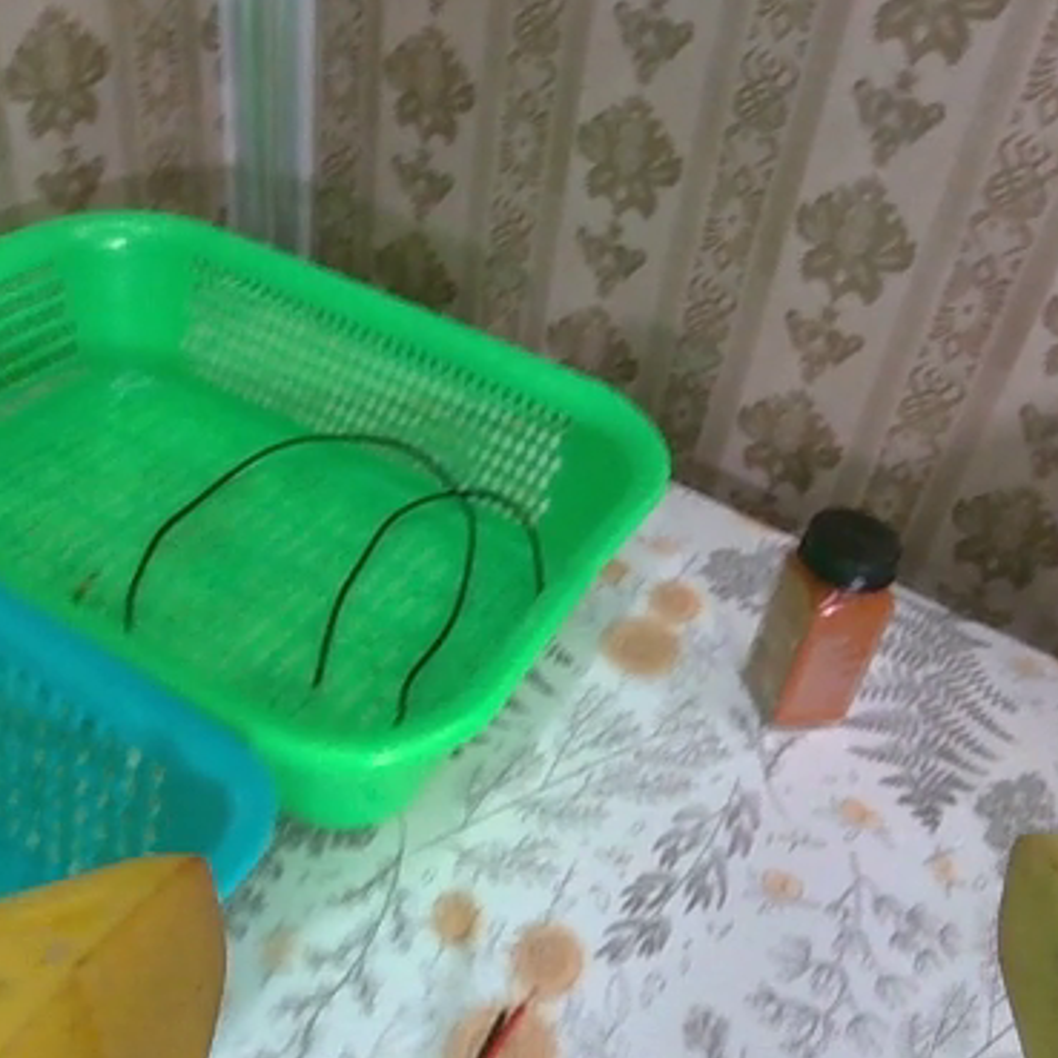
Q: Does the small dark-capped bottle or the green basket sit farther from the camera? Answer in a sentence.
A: That's the green basket.
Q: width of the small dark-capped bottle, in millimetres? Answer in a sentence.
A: My estimate is 49 mm.
